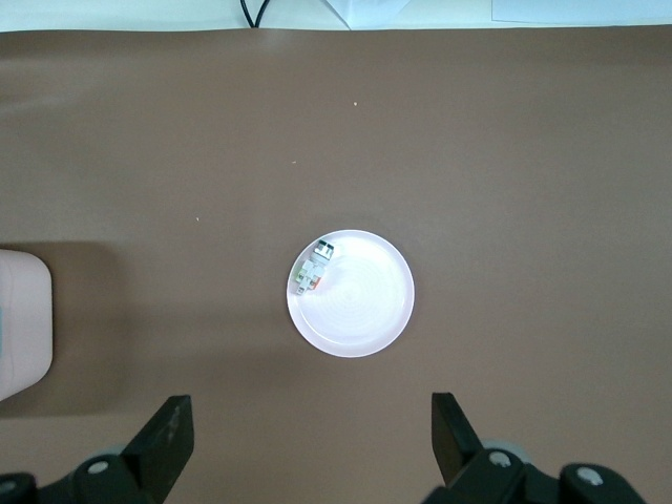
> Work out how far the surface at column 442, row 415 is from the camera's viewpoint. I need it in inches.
Roughly 5.2 inches
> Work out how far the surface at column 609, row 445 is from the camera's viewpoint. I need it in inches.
Roughly 23.5 inches
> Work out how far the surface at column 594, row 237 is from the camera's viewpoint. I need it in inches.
Roughly 23.9 inches
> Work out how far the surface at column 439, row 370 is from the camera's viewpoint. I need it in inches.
Roughly 23.7 inches
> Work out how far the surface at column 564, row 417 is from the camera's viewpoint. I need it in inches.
Roughly 23.6 inches
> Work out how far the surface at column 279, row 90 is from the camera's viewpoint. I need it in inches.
Roughly 24.2 inches
